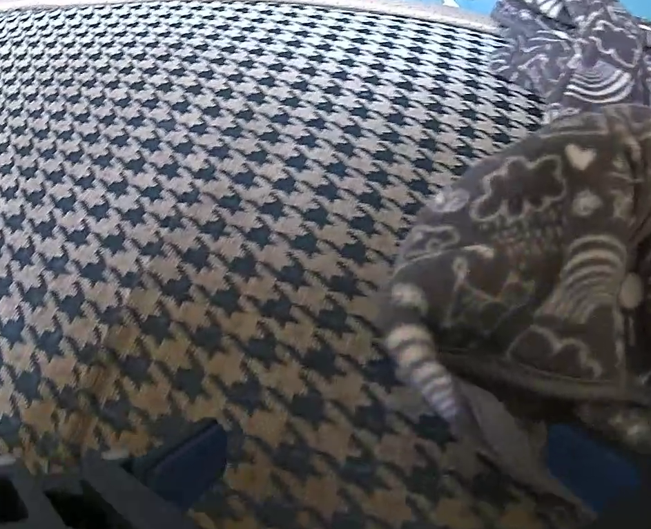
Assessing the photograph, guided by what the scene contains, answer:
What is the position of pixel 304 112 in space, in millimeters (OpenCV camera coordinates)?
(-15, -99, 327)

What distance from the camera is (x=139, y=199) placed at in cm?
26.1

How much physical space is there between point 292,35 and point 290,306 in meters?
0.289

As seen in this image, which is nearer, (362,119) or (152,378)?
(152,378)

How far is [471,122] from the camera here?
332mm

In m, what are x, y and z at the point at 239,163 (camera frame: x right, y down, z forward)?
(-0.049, -0.057, 0.286)

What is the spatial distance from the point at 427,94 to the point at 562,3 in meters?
0.126

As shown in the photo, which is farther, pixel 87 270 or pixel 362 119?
pixel 362 119

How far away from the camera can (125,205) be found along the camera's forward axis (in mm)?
256

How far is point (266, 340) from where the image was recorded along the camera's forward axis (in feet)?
0.654

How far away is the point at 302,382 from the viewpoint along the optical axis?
0.614ft

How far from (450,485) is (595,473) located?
76 mm

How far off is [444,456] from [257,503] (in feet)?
0.218

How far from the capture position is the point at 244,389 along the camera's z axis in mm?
184

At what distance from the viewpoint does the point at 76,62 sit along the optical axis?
383 millimetres

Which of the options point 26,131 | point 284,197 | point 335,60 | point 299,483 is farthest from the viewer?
point 335,60

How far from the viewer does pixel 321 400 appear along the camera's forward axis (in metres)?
0.182

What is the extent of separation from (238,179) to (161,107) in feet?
0.348

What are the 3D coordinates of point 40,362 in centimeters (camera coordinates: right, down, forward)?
(-11.9, 3.8, 18.6)

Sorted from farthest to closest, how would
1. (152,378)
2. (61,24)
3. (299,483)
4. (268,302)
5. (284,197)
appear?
(61,24) → (284,197) → (268,302) → (152,378) → (299,483)

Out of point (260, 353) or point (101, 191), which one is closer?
point (260, 353)

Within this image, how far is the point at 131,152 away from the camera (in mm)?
293

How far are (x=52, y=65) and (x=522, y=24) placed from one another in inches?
15.63
